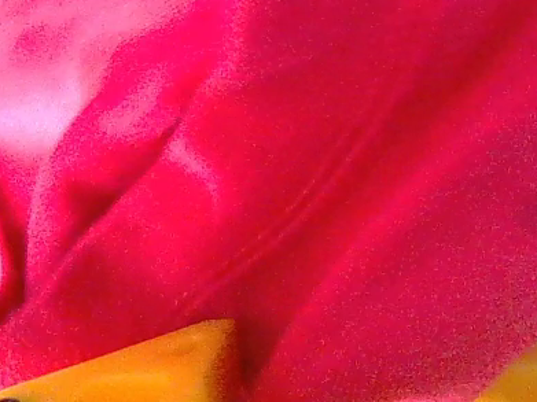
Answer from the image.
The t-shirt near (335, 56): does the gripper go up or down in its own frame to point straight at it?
up

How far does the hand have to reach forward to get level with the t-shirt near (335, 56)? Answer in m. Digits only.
0.009

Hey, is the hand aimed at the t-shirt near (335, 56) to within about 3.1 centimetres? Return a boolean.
False

